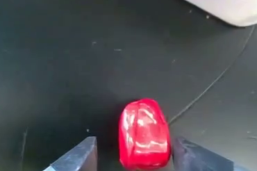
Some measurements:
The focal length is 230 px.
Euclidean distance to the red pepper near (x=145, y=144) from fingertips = 3 millimetres
